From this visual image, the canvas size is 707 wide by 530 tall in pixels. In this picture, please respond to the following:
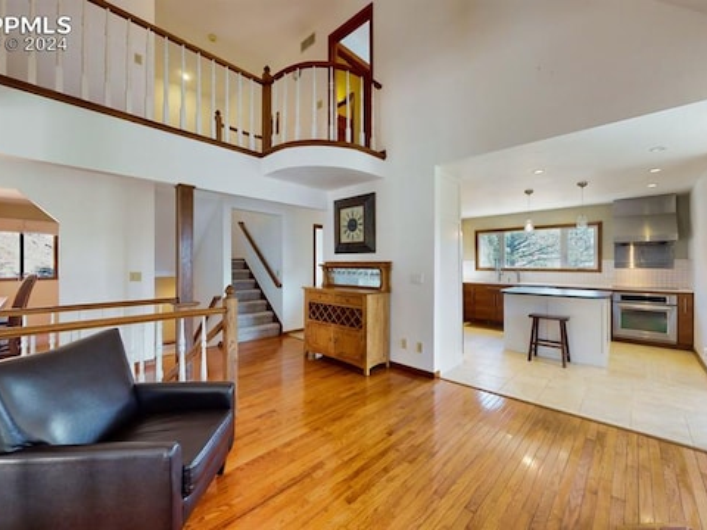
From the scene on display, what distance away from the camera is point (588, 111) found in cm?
264

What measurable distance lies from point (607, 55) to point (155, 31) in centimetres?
407

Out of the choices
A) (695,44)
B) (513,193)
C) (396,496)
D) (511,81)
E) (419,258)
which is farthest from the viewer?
(513,193)

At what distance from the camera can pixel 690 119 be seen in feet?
8.12

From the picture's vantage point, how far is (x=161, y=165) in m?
3.16

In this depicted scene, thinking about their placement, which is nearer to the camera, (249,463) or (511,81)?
(249,463)

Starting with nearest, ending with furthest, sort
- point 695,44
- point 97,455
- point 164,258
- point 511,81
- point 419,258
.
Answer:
point 97,455
point 695,44
point 511,81
point 419,258
point 164,258

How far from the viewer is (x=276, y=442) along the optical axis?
2.39 m

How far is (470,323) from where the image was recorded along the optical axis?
684 centimetres

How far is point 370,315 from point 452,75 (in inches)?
112

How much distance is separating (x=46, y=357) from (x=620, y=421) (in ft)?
12.9

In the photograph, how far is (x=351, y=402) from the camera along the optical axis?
10.1ft

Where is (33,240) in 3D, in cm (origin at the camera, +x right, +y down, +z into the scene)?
(-588, -45, 601)

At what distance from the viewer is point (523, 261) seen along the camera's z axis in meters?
6.65

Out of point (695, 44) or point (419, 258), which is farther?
point (419, 258)

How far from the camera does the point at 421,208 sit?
3821 millimetres

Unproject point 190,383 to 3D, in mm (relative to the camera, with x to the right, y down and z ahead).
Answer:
(-998, 729, 1997)

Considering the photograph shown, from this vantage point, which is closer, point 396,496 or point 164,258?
point 396,496

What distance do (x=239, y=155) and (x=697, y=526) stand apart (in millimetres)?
4543

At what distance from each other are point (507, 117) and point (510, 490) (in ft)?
10.0

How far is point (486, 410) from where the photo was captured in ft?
9.52

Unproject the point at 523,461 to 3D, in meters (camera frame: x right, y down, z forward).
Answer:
(1.14, 1.31, 2.14)

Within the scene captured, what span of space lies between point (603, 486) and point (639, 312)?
4380mm
